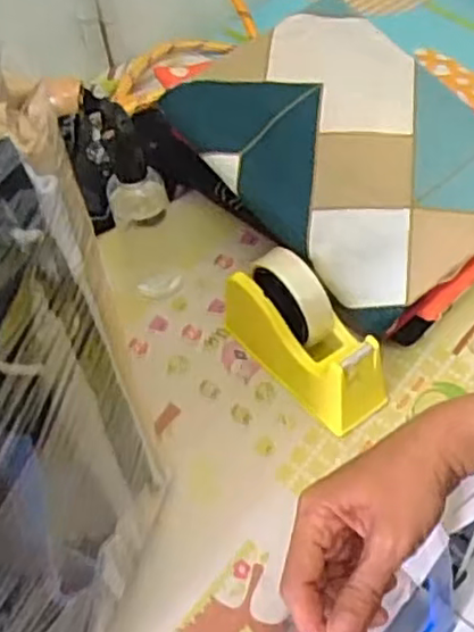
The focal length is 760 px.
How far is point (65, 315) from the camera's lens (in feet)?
1.37

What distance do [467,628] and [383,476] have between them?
3.420ft

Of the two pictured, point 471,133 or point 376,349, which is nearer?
point 376,349

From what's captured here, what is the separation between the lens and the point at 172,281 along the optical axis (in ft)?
2.51

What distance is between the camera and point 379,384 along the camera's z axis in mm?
605

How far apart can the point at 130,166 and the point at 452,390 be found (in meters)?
0.34

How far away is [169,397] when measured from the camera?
0.68 m

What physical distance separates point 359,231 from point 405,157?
0.10 metres

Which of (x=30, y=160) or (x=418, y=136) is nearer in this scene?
(x=30, y=160)

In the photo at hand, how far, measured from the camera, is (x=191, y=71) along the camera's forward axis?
785mm

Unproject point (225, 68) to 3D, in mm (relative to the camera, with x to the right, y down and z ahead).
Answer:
(-9, -244, 763)

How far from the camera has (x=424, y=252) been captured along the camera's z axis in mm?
626

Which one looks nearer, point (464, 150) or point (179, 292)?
point (464, 150)

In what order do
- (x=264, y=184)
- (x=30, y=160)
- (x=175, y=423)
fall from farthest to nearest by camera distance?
(x=264, y=184) > (x=175, y=423) > (x=30, y=160)

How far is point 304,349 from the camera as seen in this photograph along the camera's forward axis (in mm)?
634

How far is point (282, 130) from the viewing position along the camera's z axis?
70.9 centimetres

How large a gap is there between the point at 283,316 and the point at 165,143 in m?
0.33

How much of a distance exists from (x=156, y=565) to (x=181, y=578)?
21mm

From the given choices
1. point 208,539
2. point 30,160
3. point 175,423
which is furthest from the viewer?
point 175,423

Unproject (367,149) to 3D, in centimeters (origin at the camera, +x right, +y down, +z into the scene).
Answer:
(11.8, -14.9, 67.7)

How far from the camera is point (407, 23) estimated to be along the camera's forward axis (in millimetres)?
1045

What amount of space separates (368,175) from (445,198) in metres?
0.07

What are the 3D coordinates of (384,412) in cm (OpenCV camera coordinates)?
(12.6, 8.2, 63.5)
